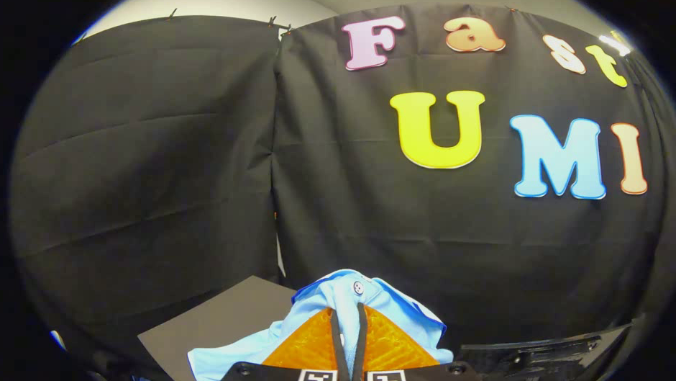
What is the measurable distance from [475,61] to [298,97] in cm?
68.7

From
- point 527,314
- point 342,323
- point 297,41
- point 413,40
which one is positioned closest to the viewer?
point 342,323

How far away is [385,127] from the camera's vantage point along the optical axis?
79.9 centimetres

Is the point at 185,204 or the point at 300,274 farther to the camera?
the point at 300,274

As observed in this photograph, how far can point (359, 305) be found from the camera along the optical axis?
0.124 meters

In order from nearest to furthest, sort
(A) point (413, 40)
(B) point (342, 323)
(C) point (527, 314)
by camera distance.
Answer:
(B) point (342, 323) → (C) point (527, 314) → (A) point (413, 40)

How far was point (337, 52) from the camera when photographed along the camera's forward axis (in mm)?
822

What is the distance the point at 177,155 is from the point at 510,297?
128.0cm

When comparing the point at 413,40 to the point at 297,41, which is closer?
the point at 413,40

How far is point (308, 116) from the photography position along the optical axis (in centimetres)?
85.6

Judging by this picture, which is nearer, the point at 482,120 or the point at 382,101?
the point at 482,120

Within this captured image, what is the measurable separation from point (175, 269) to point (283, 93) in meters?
0.857

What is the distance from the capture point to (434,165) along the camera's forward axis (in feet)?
2.418

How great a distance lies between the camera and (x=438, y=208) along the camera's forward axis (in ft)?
2.424

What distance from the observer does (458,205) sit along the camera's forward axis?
70.2 centimetres

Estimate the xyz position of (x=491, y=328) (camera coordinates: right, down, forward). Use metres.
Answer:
(0.594, 0.598, 0.613)

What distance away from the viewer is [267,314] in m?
0.323

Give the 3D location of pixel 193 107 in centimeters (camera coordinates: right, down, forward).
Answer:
(-50.1, -34.2, 65.9)

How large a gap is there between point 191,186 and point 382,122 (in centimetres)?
70.6

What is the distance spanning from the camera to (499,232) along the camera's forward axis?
0.624 metres

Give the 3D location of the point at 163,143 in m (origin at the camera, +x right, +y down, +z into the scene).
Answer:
(-0.571, -0.193, 0.600)

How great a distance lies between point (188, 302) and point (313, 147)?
32.48 inches

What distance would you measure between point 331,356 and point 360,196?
0.786m
